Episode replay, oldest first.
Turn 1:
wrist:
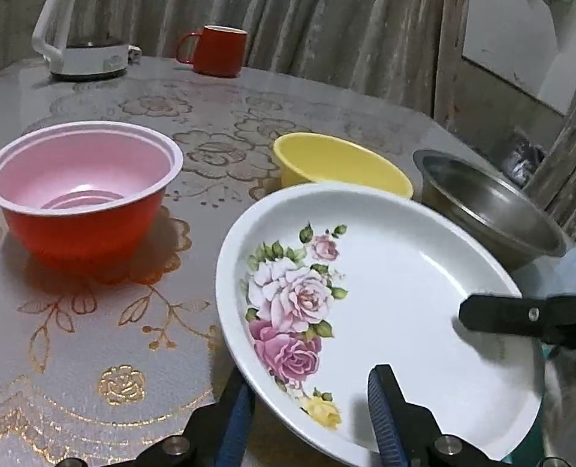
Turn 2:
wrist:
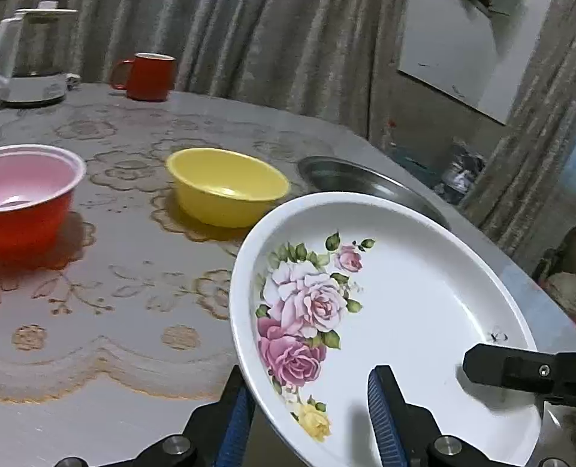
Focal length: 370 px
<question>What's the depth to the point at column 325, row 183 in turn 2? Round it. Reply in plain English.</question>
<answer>The distance from the camera to the point at column 325, row 183 in turn 2 is 40 centimetres.</answer>
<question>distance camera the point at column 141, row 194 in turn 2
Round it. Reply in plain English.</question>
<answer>The point at column 141, row 194 in turn 2 appears at a camera distance of 35 centimetres.</answer>
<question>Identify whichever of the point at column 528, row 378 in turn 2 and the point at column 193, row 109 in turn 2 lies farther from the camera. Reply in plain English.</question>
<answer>For the point at column 528, row 378 in turn 2 versus the point at column 193, row 109 in turn 2, the deeper object is the point at column 193, row 109 in turn 2.</answer>
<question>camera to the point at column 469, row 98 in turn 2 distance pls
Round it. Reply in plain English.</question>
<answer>The point at column 469, row 98 in turn 2 is at a depth of 257 centimetres.</answer>
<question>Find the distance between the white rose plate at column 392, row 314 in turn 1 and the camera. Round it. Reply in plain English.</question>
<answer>Relative to the camera, the white rose plate at column 392, row 314 in turn 1 sits at a depth of 17 centimetres.</answer>
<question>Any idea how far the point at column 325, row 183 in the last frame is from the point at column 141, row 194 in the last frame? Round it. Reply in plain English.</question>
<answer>The straight-line distance between the point at column 325, row 183 in the last frame and the point at column 141, row 194 in the last frame is 19 centimetres.</answer>
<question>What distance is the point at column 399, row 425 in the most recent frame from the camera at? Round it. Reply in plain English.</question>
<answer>The point at column 399, row 425 in the most recent frame sits 8 centimetres from the camera.</answer>
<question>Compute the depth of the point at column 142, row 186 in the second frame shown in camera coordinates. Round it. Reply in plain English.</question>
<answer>The point at column 142, row 186 in the second frame shown lies at roughly 36 centimetres from the camera.</answer>
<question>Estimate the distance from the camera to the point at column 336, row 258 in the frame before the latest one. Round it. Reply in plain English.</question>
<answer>The point at column 336, row 258 in the frame before the latest one appears at a camera distance of 18 centimetres.</answer>
